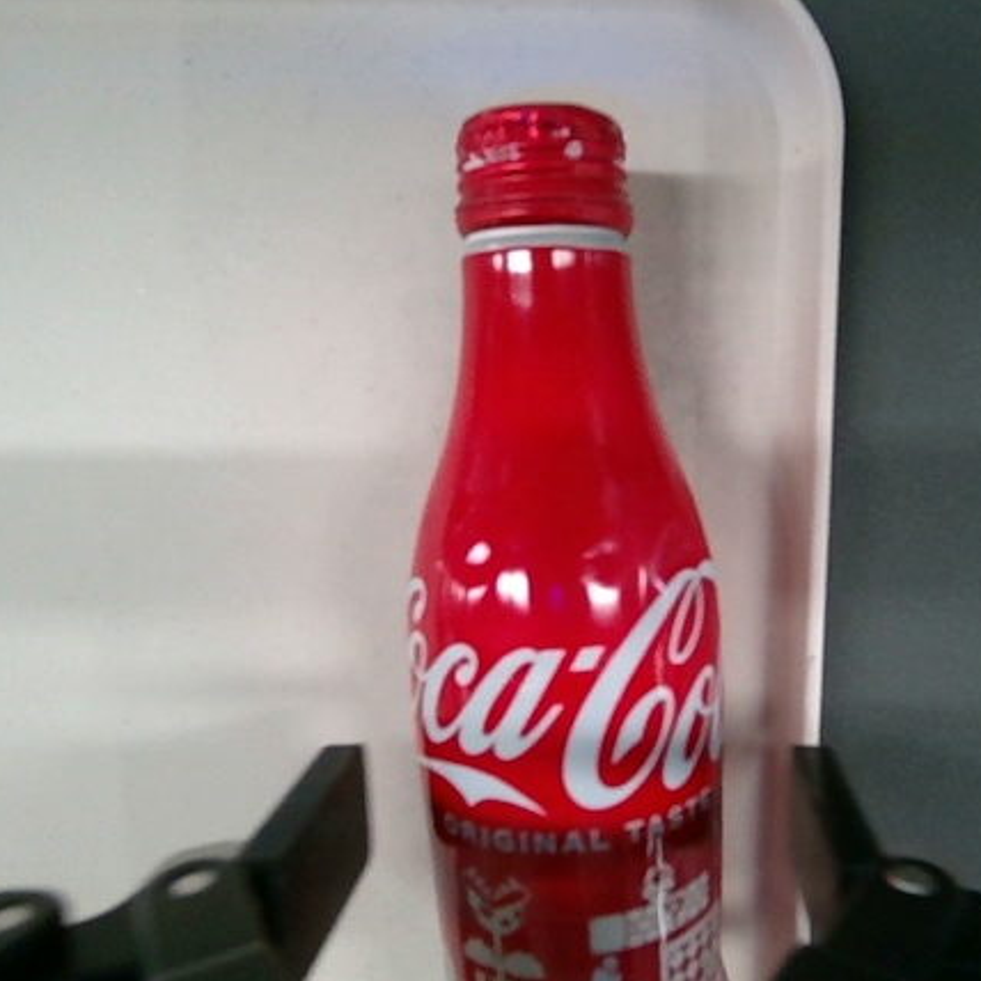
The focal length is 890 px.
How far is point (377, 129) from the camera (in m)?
0.171
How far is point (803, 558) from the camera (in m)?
0.174
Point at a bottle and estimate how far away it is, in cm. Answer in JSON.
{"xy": [567, 587], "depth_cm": 12.6}
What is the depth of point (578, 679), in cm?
12.7
